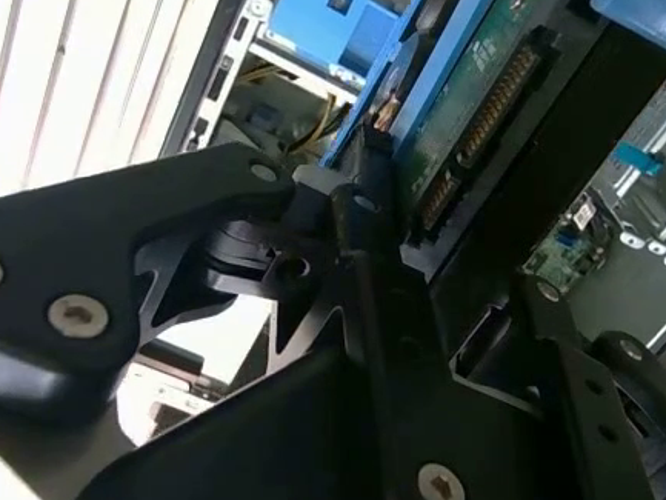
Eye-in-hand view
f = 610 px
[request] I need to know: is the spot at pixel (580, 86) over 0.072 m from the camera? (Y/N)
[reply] Y
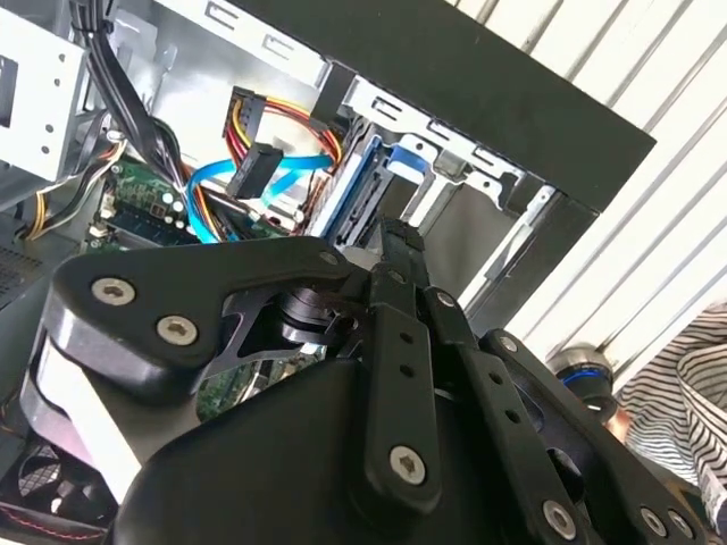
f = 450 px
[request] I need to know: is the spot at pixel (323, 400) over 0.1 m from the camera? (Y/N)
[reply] N
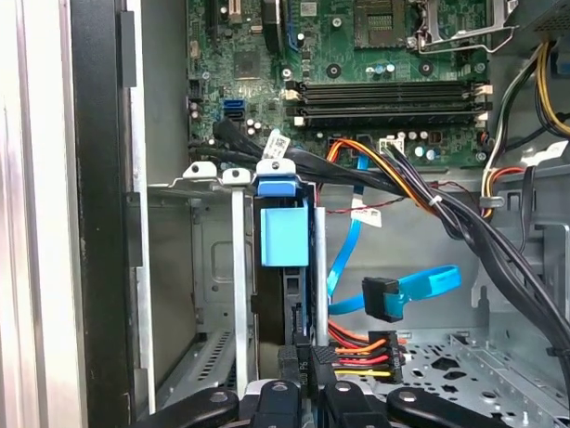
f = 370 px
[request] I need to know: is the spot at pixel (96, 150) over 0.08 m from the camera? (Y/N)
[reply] Y
